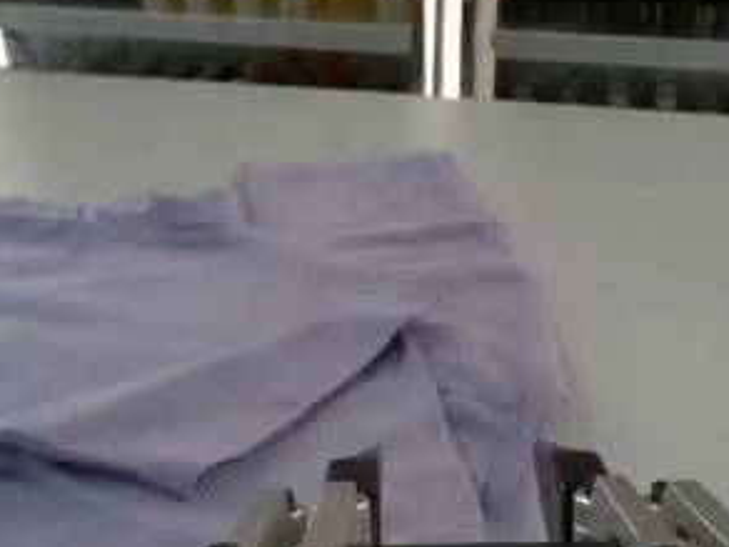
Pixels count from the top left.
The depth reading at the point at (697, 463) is 312 mm.
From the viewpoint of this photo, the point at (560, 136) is 601 mm away.
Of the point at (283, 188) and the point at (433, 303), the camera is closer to the point at (433, 303).
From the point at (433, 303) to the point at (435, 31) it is 711 mm.
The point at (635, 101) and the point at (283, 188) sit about 887 mm from each other.
